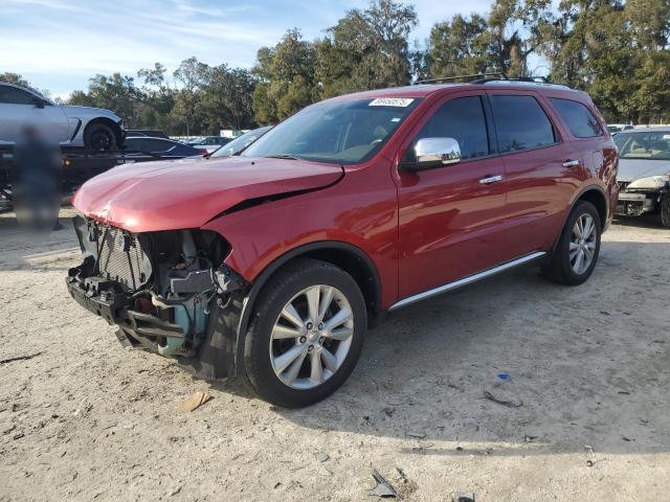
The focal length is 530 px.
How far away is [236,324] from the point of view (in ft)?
9.00

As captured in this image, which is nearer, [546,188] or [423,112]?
[423,112]

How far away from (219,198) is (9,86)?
898 cm

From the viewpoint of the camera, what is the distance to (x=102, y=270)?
330 cm

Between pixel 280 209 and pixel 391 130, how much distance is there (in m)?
1.13

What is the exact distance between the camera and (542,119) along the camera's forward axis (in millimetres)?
4699

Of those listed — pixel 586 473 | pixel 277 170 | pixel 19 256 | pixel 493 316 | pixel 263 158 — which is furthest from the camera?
pixel 19 256

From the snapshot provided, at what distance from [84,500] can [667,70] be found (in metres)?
43.1

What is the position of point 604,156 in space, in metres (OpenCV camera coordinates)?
(2.73, -0.96, 5.32)

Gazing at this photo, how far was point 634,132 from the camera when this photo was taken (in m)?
9.76

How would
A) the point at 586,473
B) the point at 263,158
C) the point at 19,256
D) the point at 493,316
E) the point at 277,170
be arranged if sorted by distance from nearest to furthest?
the point at 586,473, the point at 277,170, the point at 263,158, the point at 493,316, the point at 19,256

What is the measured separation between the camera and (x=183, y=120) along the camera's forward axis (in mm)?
71250

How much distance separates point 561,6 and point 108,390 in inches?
1930

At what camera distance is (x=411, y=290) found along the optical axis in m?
3.54

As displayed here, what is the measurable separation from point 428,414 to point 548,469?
2.28 feet

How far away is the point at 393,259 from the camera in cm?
334

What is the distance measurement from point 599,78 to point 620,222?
34847mm

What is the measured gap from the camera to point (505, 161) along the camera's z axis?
4.11 meters

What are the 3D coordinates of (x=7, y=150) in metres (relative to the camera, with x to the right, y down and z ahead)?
(-5.66, -1.75, 9.09)

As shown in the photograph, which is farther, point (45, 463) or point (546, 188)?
point (546, 188)

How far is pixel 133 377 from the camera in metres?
3.49

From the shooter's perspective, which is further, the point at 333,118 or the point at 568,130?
the point at 568,130

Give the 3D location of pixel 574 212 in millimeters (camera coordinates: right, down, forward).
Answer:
(2275, -363, 4996)
